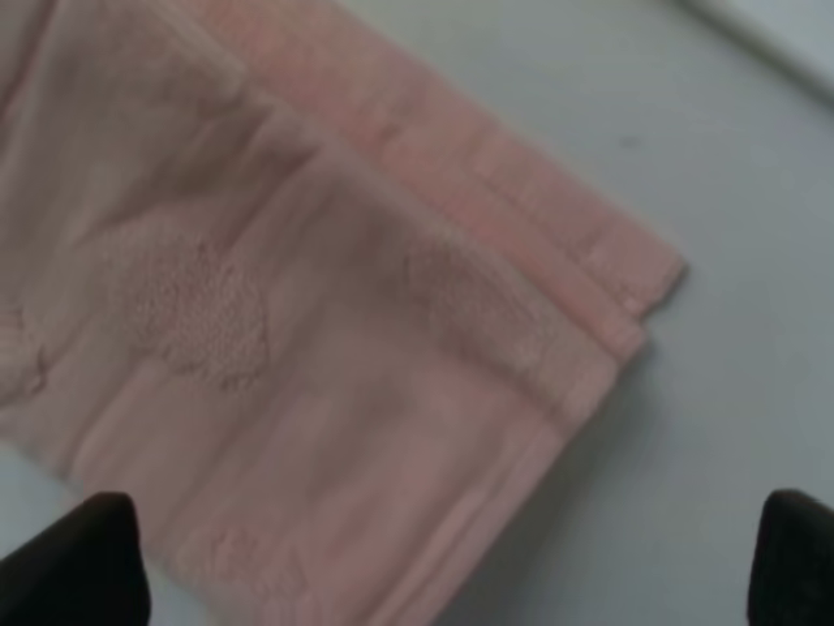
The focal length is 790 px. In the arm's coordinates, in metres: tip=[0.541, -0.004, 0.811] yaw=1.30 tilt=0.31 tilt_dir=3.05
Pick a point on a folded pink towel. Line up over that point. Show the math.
Folded pink towel: pixel (326, 380)
Spot straight below the gripper: (436, 423)
Error right in the image ~ -0.025 m
Error up in the image ~ 0.009 m
Image right, in the arm's axes = (cos(yaw), sin(yaw)) = (cos(1.30), sin(1.30)) = (0.267, 0.964)
Image up, in the arm's axes = (-sin(yaw), cos(yaw)) = (-0.964, 0.267)
Move = error right * image right + error up * image up = -0.025 * (0.267, 0.964) + 0.009 * (-0.964, 0.267) = (-0.015, -0.022) m
New position = tip + move = (0.541, -0.004) + (-0.015, -0.022) = (0.526, -0.026) m
Distance to move = sqrt((-0.015)**2 + (-0.022)**2) = 0.027 m
Lined up already (within 0.02 m)? 0.027 >= 0.02, so no
